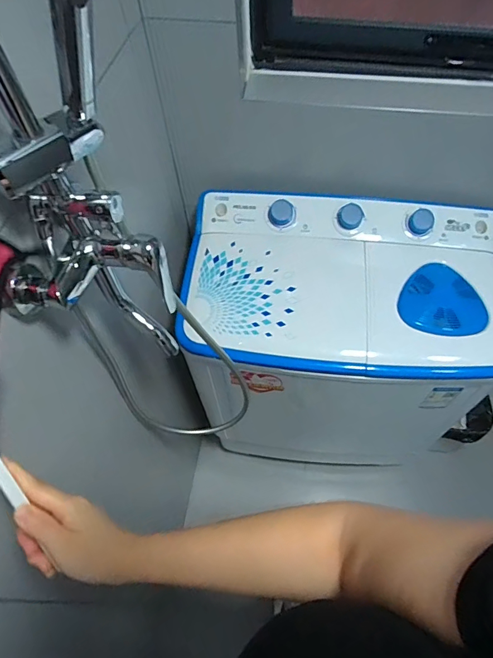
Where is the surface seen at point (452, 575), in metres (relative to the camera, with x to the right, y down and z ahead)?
(0.122, 0.147, 0.229)

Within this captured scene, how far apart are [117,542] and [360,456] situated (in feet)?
4.17

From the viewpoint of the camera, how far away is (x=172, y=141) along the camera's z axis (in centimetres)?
97.5

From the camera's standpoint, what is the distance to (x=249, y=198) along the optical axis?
0.99m

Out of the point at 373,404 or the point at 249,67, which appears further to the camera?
the point at 373,404

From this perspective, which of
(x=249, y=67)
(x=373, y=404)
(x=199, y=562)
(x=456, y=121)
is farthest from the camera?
(x=373, y=404)

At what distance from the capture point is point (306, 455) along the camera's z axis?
151.9cm

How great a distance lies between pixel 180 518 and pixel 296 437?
1.614ft

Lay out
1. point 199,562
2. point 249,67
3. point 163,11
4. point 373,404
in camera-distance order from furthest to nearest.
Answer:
1. point 373,404
2. point 249,67
3. point 163,11
4. point 199,562

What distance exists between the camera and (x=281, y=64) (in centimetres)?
96.5

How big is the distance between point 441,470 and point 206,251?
3.812 ft

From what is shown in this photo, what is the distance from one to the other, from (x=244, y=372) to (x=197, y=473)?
0.74 meters

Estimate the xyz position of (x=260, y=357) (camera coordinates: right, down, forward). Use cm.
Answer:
(3.0, 6.2, 84.0)

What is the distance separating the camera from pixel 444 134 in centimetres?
109.5

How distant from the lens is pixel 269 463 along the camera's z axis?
151.6 cm

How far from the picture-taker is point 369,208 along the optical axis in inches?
37.24

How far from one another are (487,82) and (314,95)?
423 mm

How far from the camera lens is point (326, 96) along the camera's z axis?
112.8cm

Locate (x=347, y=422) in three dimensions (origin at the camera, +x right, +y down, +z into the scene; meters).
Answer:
(0.377, 0.353, 1.495)

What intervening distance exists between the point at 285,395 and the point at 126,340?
0.82m

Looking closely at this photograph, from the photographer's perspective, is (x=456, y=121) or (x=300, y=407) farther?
(x=300, y=407)

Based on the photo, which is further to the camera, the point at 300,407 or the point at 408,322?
the point at 300,407

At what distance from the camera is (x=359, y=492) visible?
1.51 meters
